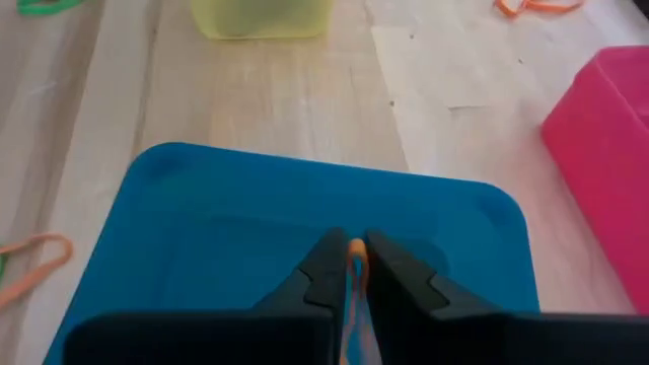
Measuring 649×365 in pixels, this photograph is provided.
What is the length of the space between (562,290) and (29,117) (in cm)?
38.1

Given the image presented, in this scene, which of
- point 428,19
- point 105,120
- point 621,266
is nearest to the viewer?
point 621,266

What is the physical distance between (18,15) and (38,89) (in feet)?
0.294

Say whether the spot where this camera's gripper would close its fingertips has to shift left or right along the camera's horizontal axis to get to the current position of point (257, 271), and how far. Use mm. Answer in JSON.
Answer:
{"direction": "left", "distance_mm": 52}

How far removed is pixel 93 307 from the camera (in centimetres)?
16.1

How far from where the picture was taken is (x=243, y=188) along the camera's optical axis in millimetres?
201

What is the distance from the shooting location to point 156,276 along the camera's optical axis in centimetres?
18.7

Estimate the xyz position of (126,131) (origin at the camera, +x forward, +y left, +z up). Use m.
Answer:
(0.234, 0.143, 0.038)

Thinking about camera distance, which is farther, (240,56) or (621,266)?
(240,56)

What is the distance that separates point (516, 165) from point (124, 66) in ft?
1.036

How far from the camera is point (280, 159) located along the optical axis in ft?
0.631

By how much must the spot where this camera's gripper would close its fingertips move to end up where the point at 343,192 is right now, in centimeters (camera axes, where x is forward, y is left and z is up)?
(9.3, 0.0, 1.4)

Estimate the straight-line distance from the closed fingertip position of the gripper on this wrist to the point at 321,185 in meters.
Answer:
0.093

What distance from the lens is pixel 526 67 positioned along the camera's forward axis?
0.296m

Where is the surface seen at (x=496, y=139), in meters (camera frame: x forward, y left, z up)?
(0.257, -0.133, 0.035)

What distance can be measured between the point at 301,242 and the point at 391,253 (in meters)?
0.125

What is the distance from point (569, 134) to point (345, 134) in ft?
0.520

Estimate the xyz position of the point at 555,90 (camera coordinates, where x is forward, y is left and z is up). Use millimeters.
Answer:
(286, -201, 82)

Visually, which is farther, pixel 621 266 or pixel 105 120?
pixel 105 120

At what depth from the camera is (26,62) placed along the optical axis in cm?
25.5

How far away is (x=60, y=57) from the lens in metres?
0.260

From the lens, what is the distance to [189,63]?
267 millimetres

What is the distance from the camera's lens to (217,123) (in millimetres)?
243

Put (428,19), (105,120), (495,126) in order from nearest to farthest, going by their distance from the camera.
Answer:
(105,120) → (495,126) → (428,19)

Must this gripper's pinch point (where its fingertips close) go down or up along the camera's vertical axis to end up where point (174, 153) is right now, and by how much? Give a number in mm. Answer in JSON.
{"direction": "up", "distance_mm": 36}

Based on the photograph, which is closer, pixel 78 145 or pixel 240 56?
pixel 78 145

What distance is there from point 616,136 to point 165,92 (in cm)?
30.6
